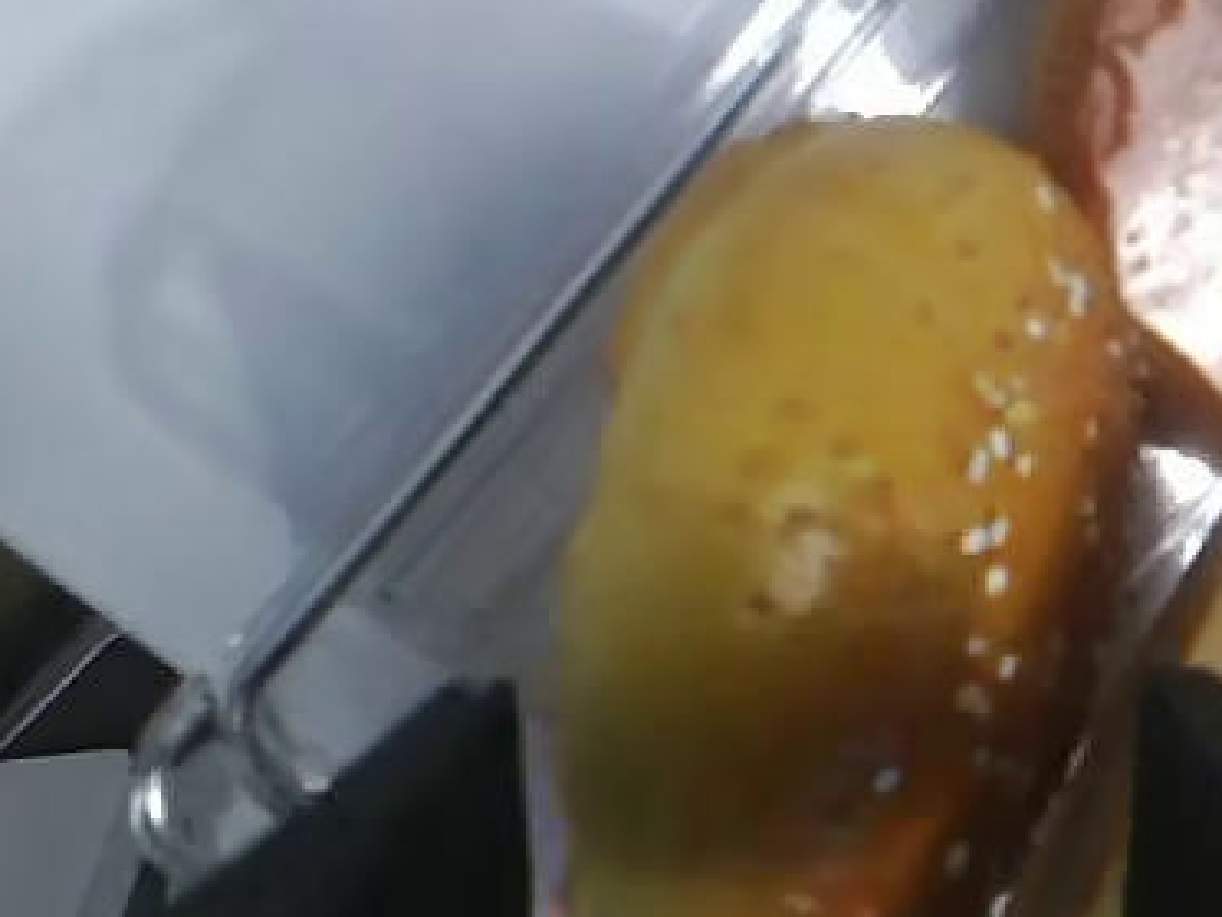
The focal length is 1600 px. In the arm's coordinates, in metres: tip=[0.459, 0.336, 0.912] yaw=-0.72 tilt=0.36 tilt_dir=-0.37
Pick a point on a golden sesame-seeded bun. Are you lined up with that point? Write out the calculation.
Golden sesame-seeded bun: at (849, 557)
Where the gripper would land: (822, 844)
Error right in the picture: about 0.002 m
Error up in the picture: about 0.022 m
Picture right, in the arm's axes = (cos(yaw), sin(yaw)) = (cos(-0.72), sin(-0.72)) = (0.752, -0.659)
Picture up, in the arm's axes = (-sin(yaw), cos(yaw)) = (0.659, 0.752)
Move = error right * picture right + error up * picture up = 0.002 * (0.752, -0.659) + 0.022 * (0.659, 0.752) = (0.016, 0.015) m
Target = tip + move = (0.459, 0.336) + (0.016, 0.015) = (0.475, 0.351) m
Length of the move = sqrt(0.016^2 + 0.015^2) = 0.022 m
Lined up (within 0.02 m)? 0.022 >= 0.02, so no
